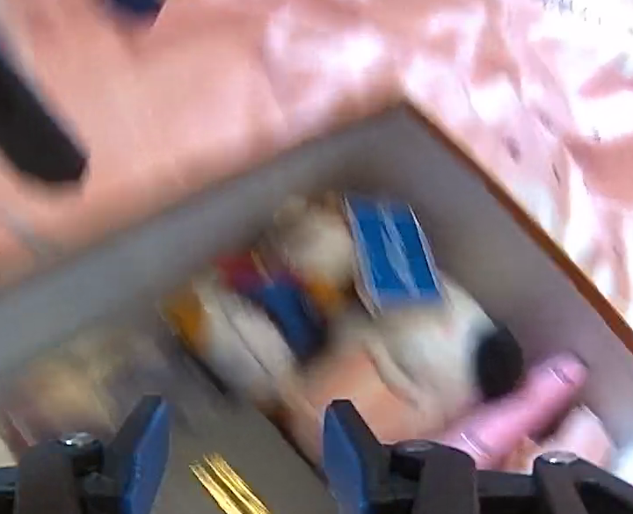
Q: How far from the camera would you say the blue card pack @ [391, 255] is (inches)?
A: 12 in
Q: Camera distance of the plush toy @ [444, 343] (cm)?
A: 29 cm
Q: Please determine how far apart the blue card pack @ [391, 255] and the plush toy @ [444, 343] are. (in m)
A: 0.05 m
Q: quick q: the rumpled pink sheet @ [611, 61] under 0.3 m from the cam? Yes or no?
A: No
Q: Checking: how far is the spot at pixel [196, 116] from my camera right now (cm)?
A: 38 cm
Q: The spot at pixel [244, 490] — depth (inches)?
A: 10 in
